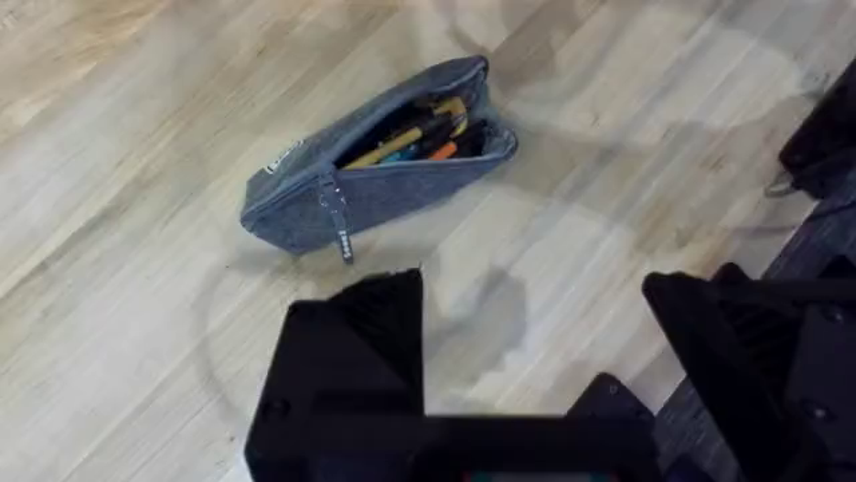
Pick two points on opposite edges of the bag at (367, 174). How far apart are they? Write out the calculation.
True span ≈ 22.8 cm
Endpoints: (267, 240), (487, 95)
Span in pixels = √((487 − 267)² + (240 − 95)²) = 263 px
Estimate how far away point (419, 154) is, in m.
0.419
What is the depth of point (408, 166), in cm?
36.3
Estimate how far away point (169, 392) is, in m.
0.405
